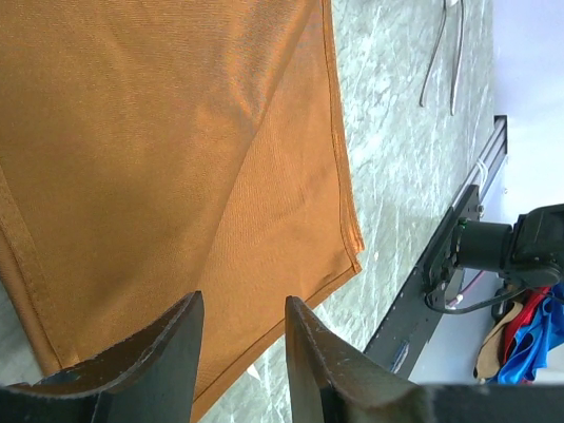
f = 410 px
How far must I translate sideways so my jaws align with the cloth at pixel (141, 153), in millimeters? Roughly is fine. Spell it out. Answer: forty-seven millimetres to the left
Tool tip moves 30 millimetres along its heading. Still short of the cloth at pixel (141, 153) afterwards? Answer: yes
